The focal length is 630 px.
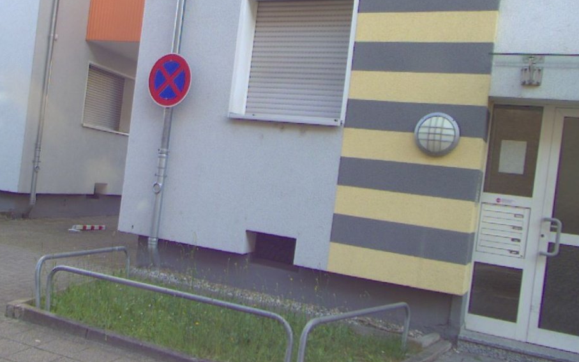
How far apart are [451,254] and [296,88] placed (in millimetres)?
2316

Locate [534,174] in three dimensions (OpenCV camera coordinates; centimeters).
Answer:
(221, -6, 635)

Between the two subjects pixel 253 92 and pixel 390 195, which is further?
pixel 253 92

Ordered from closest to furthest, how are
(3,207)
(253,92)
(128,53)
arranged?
(253,92), (3,207), (128,53)

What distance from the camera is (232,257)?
7044mm

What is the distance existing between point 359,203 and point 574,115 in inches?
80.0

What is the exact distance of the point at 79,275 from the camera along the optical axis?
23.3 ft

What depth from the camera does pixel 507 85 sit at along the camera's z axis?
6097mm

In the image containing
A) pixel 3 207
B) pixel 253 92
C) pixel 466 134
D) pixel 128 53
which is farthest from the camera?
pixel 128 53

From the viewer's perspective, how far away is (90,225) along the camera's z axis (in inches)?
493

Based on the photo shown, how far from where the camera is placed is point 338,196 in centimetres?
651

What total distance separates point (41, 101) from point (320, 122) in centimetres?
690

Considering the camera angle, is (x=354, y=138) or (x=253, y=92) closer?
(x=354, y=138)

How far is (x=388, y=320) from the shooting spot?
20.8ft

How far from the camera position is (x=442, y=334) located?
6265 mm

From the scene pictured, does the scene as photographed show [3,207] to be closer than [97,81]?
Yes

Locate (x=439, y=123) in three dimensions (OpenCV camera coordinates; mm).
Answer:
(1340, -509, 6158)

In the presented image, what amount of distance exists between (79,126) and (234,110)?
7.02m

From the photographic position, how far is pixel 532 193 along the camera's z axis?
20.7ft

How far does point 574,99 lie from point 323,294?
2.68m

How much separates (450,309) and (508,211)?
1047 mm

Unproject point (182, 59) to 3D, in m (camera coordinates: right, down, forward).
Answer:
(-1.20, -1.31, 6.95)

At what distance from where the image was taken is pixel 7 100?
443 inches
